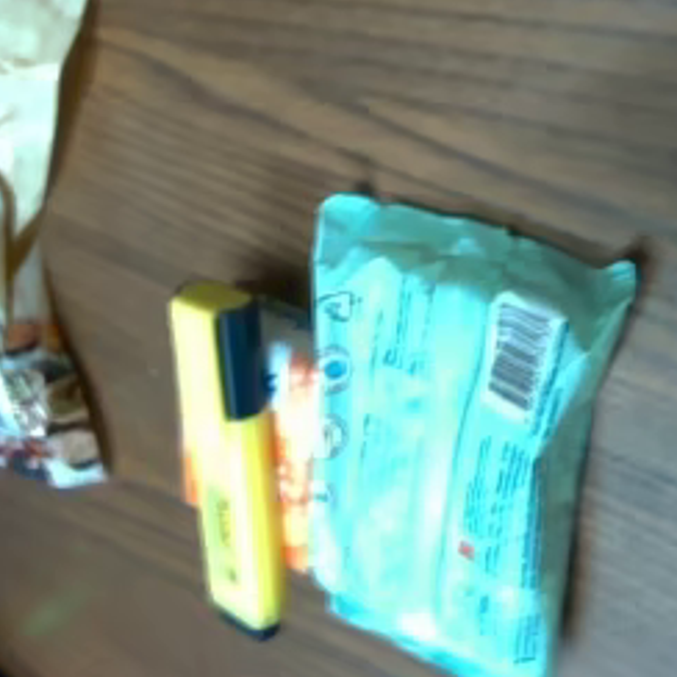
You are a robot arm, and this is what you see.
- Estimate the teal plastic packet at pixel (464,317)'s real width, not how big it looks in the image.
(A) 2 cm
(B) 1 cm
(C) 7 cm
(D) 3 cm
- (C)
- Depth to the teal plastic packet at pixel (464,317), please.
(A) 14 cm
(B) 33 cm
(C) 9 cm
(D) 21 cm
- (D)
